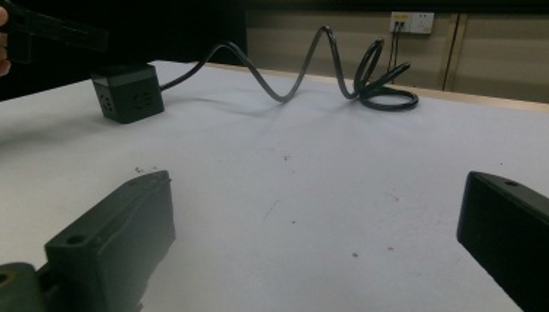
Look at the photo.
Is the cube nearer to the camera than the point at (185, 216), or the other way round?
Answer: The point at (185, 216) is nearer the lens.
